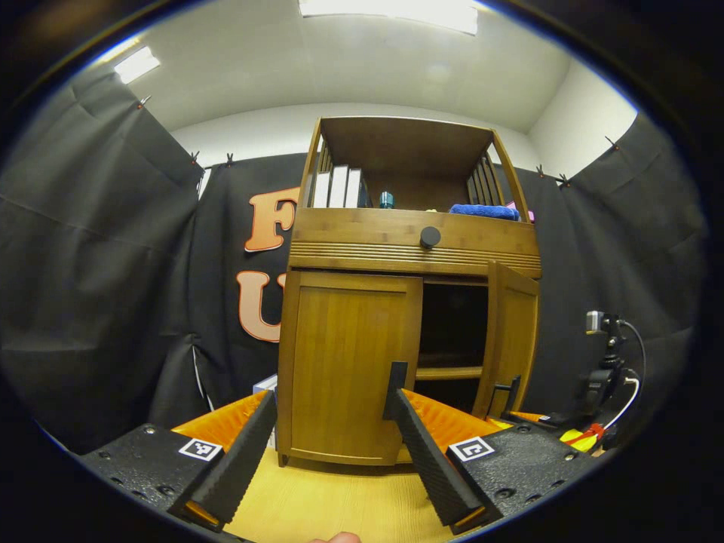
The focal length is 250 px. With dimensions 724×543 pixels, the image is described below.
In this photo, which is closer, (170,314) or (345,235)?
(345,235)

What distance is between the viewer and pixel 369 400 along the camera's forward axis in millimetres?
413

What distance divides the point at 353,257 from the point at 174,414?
40.01 inches

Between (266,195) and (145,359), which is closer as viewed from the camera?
(145,359)

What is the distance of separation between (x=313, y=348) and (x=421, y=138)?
813mm

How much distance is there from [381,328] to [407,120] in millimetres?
724

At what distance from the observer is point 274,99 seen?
1586 mm

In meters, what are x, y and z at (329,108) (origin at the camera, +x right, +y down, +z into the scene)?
(-0.233, -1.572, 1.603)

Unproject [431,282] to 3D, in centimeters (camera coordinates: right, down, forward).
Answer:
(14.0, 2.4, 46.9)

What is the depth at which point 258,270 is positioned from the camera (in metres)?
0.91

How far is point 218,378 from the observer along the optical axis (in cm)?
88.2

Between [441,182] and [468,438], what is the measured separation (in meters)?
1.02

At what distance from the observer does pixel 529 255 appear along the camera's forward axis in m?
0.45

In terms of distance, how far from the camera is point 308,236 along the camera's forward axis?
1.613ft

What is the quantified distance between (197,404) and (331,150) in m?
1.35

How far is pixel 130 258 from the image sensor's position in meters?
0.56

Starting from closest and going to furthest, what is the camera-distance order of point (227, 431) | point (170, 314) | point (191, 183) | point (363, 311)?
point (227, 431) → point (363, 311) → point (170, 314) → point (191, 183)

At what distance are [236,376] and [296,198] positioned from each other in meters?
0.95

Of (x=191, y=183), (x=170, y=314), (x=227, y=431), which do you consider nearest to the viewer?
(x=227, y=431)

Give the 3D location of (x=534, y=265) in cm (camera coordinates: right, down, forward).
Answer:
(38.6, -1.6, 44.0)

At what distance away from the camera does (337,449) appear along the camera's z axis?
0.39 metres

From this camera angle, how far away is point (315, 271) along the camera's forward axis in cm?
47.6

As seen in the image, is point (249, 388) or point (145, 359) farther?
point (249, 388)
